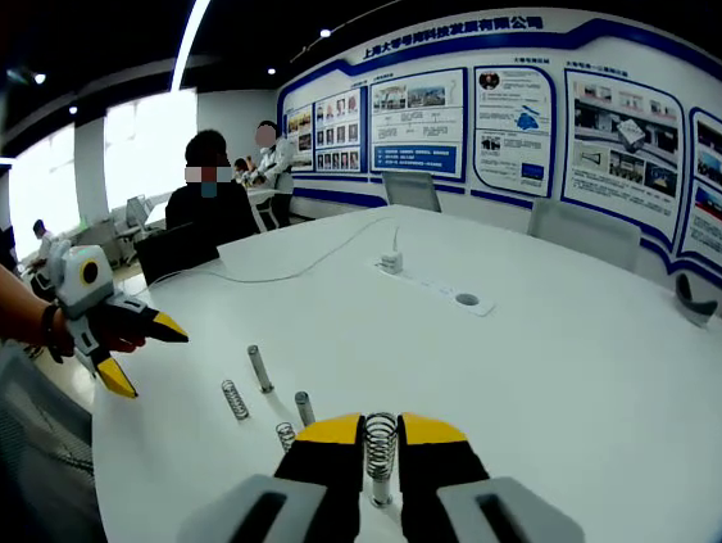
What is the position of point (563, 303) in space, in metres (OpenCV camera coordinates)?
(0.378, 0.055, 0.402)

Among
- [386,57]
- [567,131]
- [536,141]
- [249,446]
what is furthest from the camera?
[386,57]

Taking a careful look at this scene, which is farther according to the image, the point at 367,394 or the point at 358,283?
the point at 358,283

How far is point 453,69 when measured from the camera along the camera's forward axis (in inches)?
69.87

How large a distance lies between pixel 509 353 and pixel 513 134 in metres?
2.003

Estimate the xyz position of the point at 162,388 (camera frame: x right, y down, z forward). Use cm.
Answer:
(-25.6, 14.0, 25.0)

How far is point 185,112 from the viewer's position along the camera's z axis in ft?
10.547

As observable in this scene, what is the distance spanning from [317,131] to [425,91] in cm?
191.5

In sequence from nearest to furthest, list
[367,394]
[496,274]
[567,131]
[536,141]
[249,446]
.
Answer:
1. [249,446]
2. [367,394]
3. [496,274]
4. [567,131]
5. [536,141]

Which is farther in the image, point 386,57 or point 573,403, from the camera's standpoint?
point 386,57

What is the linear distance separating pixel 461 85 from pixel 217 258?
227.1 centimetres

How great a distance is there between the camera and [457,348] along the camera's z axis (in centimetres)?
32.0

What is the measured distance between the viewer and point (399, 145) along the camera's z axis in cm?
252.4

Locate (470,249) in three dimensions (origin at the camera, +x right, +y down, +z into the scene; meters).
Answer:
(0.285, -0.060, 0.671)

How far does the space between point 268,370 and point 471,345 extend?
0.844 feet

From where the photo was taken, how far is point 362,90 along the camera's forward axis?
264.1 centimetres

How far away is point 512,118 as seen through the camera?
158.4 centimetres

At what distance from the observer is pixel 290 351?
1.079 ft

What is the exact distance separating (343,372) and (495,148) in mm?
2138

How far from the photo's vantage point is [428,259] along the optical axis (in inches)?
23.53

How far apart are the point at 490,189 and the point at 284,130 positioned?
12.668 ft

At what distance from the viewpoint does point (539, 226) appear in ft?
2.605

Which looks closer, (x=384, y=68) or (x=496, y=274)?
(x=496, y=274)
